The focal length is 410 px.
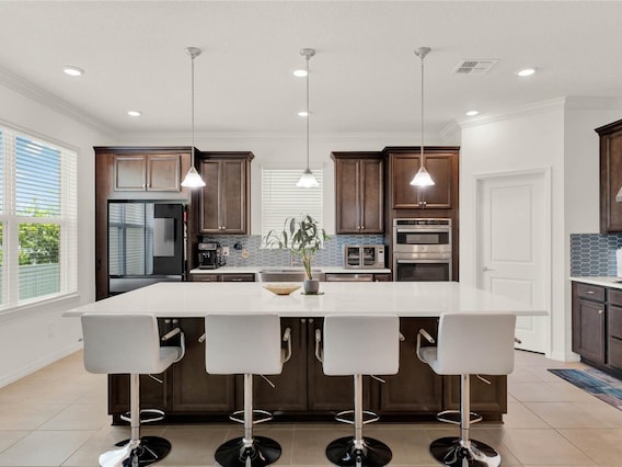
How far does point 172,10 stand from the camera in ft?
8.67

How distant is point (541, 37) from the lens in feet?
9.84

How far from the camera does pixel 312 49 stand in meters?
3.17

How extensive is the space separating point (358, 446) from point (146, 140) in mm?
5060

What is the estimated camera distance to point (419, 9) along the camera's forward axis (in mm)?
2620

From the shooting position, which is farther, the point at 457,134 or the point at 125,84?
the point at 457,134

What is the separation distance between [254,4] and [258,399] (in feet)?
8.46

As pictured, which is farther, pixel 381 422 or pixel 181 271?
pixel 181 271

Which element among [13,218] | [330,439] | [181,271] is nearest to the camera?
[330,439]

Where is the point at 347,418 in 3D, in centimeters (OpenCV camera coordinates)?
(25, 127, 285)

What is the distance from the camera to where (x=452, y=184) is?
5.29 m

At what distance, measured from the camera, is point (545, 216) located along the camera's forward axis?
178 inches

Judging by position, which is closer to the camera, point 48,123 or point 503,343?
point 503,343

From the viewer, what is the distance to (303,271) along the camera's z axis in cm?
504

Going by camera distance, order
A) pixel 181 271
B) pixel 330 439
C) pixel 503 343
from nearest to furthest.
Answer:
pixel 503 343 < pixel 330 439 < pixel 181 271

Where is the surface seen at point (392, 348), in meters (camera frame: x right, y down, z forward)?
(0.44, 0.62, 2.23)

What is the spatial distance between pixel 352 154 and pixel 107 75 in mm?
2981

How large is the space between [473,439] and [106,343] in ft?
7.65

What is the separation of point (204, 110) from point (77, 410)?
3.24 meters

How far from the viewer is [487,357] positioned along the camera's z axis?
2216mm

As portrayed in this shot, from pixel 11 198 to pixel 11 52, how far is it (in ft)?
4.34

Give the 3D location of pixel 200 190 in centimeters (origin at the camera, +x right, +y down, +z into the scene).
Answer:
(-147, -58, 556)

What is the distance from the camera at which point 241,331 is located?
223 centimetres
